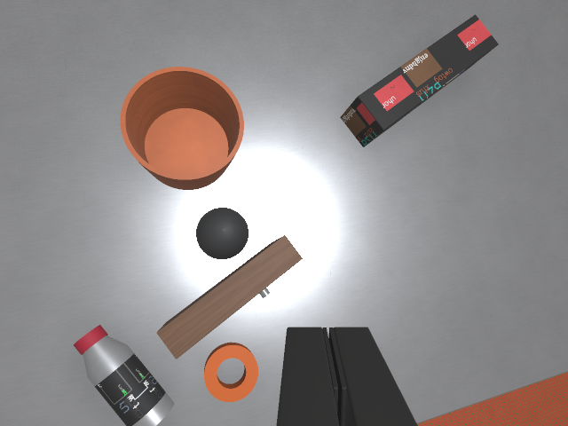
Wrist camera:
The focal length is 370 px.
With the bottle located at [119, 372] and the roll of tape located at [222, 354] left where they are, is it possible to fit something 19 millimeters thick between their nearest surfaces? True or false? True.
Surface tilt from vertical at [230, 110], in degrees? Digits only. 5
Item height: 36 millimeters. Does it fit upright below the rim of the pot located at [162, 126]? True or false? True.
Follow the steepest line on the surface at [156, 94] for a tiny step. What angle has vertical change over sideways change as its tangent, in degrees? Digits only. 84
